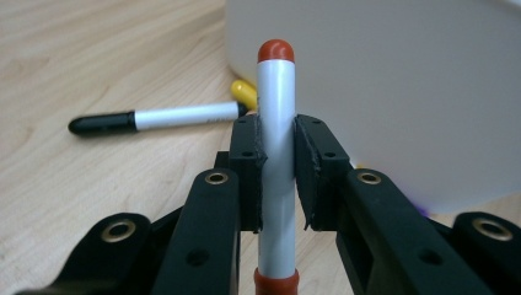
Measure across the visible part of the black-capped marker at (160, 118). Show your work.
Real span ≈ 13.3 cm
Endpoints: (69, 127), (246, 111)
Span in the image = sqrt((246 - 69)^2 + (127 - 111)^2) = 178 px
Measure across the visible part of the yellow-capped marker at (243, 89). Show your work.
Real span ≈ 2.1 cm
Endpoints: (243, 80), (243, 103)
Span in the image = 103 - 80 = 23 px
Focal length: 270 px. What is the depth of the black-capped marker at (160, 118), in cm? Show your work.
Depth = focal length * real span / span in the image = 270 * 13.3 / 178 = 20.2 cm
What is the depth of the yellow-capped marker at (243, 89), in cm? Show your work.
Depth = focal length * real span / span in the image = 270 * 2.1 / 23 = 24.7 cm
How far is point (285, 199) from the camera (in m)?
0.109
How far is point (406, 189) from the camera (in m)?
0.194
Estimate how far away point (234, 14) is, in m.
0.201
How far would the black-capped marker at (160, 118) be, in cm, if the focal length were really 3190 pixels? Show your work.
Depth = focal length * real span / span in the image = 3190 * 13.3 / 178 = 238.4 cm
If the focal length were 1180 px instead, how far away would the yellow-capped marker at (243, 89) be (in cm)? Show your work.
Depth = focal length * real span / span in the image = 1180 * 2.1 / 23 = 107.7 cm
